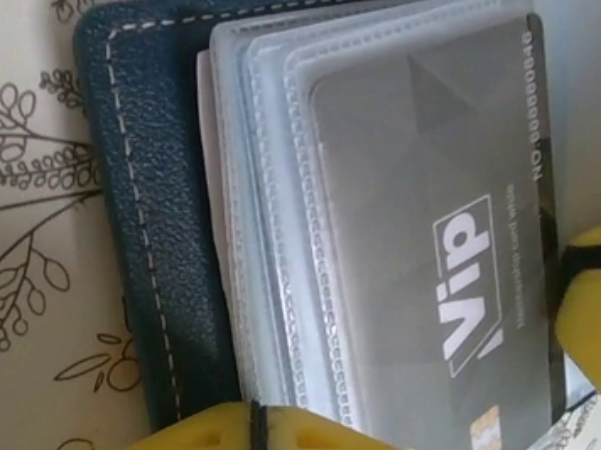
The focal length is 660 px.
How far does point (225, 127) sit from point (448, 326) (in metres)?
0.056

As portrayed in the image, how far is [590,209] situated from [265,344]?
84 millimetres

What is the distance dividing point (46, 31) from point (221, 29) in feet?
0.071

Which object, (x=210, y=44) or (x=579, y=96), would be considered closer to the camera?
(x=210, y=44)

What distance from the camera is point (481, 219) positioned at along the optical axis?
11.7 cm

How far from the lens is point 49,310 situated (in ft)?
0.270

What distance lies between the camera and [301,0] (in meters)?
0.095

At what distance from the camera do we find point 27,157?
0.077 meters

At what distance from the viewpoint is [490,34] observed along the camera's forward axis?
111 mm

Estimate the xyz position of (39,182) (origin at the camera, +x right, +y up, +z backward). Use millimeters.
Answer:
(-32, 5, -79)

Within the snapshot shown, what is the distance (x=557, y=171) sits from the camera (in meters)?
0.131

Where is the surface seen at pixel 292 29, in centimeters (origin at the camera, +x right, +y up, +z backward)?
(-0.1, 2.6, -8.7)

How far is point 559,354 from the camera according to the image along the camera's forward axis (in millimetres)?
142

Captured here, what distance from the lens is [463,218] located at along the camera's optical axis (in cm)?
11.4

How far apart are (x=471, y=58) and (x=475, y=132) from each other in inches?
0.48

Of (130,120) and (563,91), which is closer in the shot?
(130,120)

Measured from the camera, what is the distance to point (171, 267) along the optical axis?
0.281ft

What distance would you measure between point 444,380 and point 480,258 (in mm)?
22

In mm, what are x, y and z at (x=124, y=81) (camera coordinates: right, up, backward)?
(-22, 18, -78)

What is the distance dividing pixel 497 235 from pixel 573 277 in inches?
1.09
